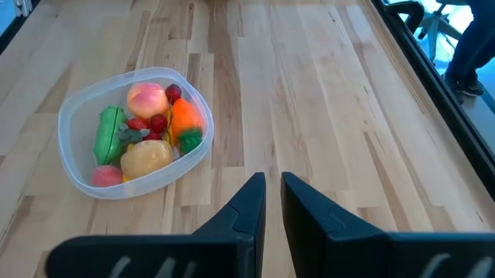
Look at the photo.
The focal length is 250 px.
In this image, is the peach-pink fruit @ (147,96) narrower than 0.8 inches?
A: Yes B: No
B
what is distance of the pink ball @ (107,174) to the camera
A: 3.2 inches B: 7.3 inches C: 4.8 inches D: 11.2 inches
D
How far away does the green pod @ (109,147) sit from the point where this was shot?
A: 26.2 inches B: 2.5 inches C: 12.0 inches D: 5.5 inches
C
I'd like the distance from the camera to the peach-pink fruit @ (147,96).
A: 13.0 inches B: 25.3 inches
A
